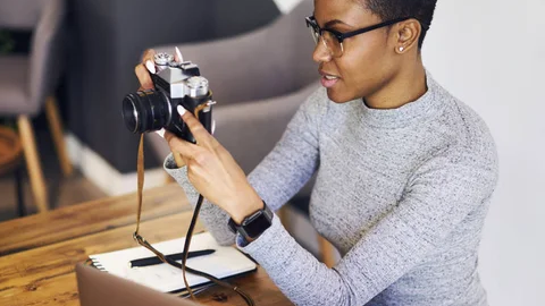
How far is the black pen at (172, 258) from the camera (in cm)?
137.6
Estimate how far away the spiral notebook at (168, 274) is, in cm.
137.0
